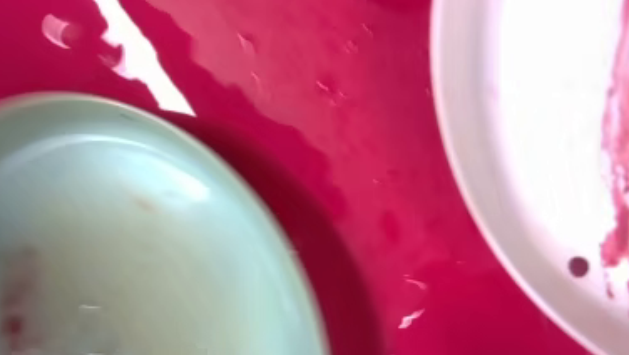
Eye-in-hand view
camera range to pixel (x=208, y=334) (centimetres) = 18.3
depth reading for pixel (x=51, y=128) (centimetres) = 19.1
camera range to pixel (x=72, y=36) (centimetres) = 19.3
depth reading for pixel (x=439, y=315) (centimetres) = 16.4
